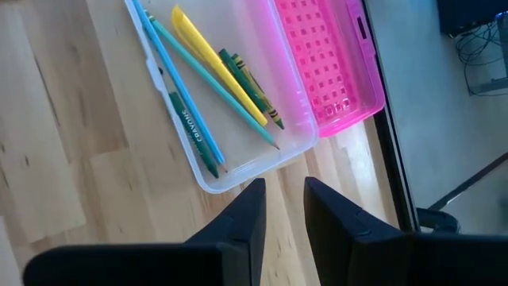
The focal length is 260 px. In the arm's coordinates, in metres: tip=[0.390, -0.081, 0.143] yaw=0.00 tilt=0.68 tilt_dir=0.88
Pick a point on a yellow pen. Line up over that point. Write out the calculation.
Yellow pen: pixel (208, 54)
Spot straight below the gripper: (198, 184)
Error right in the image: about 0.002 m
Error up in the image: about 0.124 m
Image right, in the arm's axes = (cos(yaw), sin(yaw)) = (cos(0.00), sin(0.00)) = (1.000, 0.000)
Image up, in the arm's axes = (-sin(yaw), cos(yaw)) = (0.000, 1.000)
Move = error right * image right + error up * image up = 0.002 * (1.000, 0.000) + 0.124 * (0.000, 1.000) = (0.002, 0.124) m
Goal = tip + move = (0.390, -0.081) + (0.002, 0.124) = (0.392, 0.043) m
Distance to move = sqrt(0.002^2 + 0.124^2) = 0.124 m
Lined up before moving (within 0.02 m)? 0.124 >= 0.02, so no
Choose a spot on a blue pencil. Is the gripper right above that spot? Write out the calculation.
Blue pencil: pixel (211, 79)
Spot straight below the gripper: (198, 184)
Error right in the image: about 0.009 m
Error up in the image: about 0.102 m
Image right, in the arm's axes = (cos(yaw), sin(yaw)) = (cos(0.00), sin(0.00)) = (1.000, 0.000)
Image up, in the arm's axes = (-sin(yaw), cos(yaw)) = (0.000, 1.000)
Move = error right * image right + error up * image up = 0.009 * (1.000, 0.000) + 0.102 * (0.000, 1.000) = (0.009, 0.102) m
Goal = tip + move = (0.390, -0.081) + (0.009, 0.102) = (0.399, 0.021) m
Distance to move = sqrt(0.009^2 + 0.102^2) = 0.102 m
Lined up (within 0.02 m)? 0.102 >= 0.02, so no
